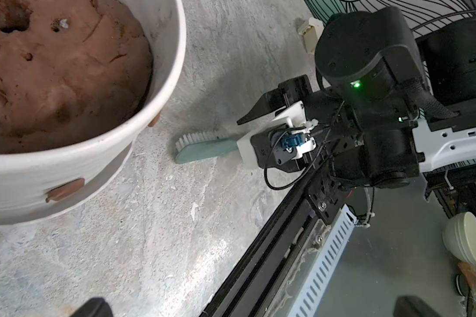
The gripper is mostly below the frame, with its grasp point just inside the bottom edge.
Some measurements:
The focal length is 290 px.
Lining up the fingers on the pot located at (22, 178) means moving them 4.3 inches to the left and 0.5 inches up.
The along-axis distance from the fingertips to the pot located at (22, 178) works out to 2.1 inches.
